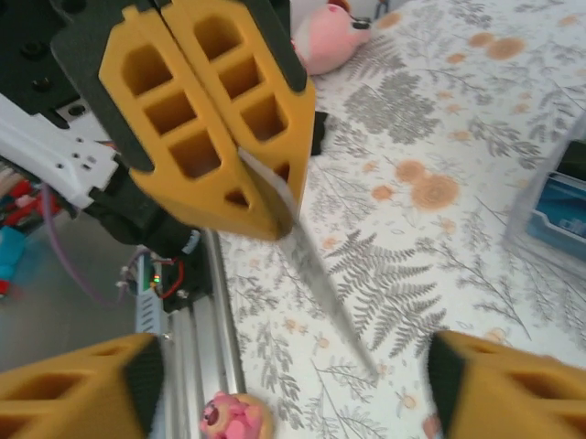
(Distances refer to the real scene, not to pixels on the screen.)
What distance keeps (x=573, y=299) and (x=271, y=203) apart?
0.282 metres

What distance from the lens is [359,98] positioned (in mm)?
514

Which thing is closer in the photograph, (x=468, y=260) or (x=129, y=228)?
(x=468, y=260)

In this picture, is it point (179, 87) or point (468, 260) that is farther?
point (468, 260)

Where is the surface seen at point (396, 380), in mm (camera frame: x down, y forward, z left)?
(131, 292, -83)

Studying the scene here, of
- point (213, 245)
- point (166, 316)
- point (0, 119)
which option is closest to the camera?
point (0, 119)

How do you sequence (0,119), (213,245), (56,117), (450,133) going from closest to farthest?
1. (56,117)
2. (0,119)
3. (450,133)
4. (213,245)

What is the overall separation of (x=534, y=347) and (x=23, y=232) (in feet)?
2.987

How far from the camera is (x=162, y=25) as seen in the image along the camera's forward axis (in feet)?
0.282

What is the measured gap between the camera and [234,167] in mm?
91

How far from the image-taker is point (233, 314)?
404 millimetres

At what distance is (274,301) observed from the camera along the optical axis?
388 millimetres

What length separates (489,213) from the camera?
332 millimetres

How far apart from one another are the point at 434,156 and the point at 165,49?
0.363m

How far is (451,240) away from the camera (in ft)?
1.100

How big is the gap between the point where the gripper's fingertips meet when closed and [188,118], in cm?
6.7

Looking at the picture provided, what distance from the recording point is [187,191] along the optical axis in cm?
8.9

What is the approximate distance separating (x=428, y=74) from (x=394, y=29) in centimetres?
14.3

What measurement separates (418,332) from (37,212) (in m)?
0.817

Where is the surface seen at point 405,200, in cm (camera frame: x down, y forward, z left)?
(-1.9, 38.4, -11.8)

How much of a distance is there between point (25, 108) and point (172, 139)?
6.8cm

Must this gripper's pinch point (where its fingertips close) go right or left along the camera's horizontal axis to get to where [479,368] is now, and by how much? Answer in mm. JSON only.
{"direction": "right", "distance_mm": 36}

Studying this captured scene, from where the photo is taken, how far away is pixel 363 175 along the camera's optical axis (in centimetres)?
43.0

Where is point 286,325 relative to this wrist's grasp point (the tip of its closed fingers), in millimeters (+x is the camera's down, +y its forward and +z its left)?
(74, 273, 9)

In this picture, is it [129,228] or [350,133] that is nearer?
[129,228]

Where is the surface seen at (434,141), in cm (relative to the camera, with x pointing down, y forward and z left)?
(-8.8, 40.8, -15.9)

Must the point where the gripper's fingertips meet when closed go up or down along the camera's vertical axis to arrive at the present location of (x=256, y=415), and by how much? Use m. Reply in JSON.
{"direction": "down", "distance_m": 0.133}
